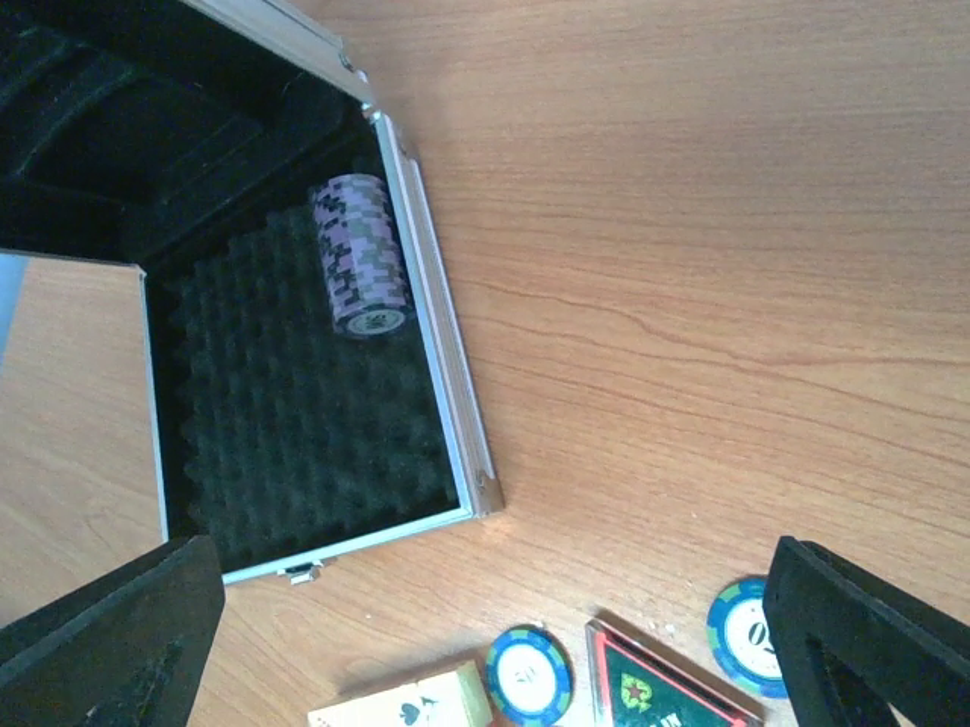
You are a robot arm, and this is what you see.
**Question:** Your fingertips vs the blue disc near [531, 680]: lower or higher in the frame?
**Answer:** higher

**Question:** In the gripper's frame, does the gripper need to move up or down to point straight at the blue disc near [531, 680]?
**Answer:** down

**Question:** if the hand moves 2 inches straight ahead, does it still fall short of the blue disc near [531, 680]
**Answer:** yes

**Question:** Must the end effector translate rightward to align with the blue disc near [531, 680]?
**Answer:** yes

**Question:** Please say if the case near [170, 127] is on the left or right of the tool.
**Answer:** left

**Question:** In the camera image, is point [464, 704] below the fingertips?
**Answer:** yes

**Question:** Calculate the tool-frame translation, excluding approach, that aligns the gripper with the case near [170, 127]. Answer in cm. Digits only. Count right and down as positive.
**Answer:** (-16.8, -4.9)

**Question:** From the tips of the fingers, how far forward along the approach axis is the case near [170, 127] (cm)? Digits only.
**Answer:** 25.0

